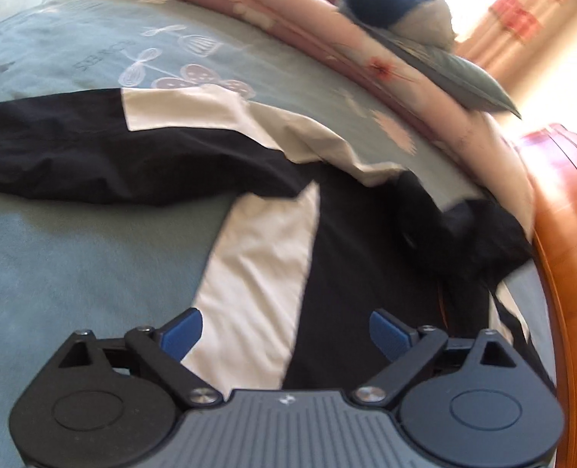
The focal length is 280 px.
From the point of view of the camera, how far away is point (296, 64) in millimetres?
610

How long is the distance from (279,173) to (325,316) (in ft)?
0.508

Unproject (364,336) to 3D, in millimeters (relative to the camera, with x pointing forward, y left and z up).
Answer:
(271, -78, -105)

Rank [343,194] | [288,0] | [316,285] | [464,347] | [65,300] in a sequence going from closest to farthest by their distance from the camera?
[464,347]
[65,300]
[316,285]
[343,194]
[288,0]

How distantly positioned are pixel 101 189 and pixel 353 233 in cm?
28.2

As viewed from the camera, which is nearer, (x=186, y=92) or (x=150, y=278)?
(x=150, y=278)

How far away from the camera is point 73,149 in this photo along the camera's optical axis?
0.701 ft

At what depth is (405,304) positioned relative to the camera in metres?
0.326

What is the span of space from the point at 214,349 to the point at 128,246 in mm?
113

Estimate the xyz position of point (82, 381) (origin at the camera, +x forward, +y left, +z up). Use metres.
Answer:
(0.053, 0.056, -0.039)

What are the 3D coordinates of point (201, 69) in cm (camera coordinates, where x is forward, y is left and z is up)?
(41.4, 14.8, 28.5)

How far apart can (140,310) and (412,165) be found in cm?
61.5

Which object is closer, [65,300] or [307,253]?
[65,300]

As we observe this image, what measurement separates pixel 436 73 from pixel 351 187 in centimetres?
63.7

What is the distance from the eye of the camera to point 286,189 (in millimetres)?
299

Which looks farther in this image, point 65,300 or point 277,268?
point 277,268

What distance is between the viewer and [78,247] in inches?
7.54

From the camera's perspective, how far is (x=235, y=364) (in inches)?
7.89

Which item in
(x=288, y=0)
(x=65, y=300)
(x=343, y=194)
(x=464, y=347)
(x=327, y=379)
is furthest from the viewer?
(x=288, y=0)

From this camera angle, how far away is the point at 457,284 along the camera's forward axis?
1.289 ft

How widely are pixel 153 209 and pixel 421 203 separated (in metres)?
0.318

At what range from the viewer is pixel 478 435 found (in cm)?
3.8

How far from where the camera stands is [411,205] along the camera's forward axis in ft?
1.164
